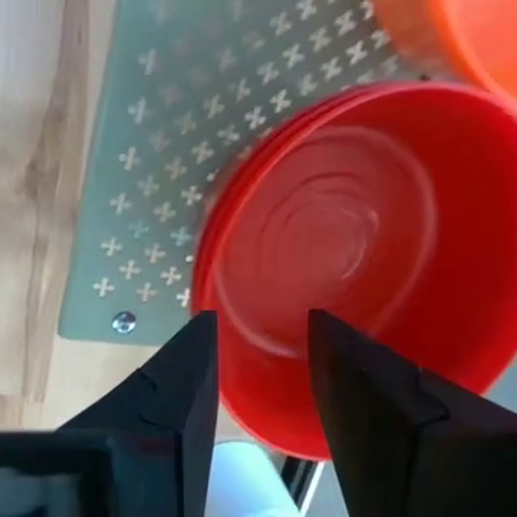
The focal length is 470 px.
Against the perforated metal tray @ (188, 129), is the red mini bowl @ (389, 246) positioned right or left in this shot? Right.
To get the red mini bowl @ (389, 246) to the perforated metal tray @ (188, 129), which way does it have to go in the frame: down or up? Up.
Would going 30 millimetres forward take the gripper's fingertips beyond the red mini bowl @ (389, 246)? No.
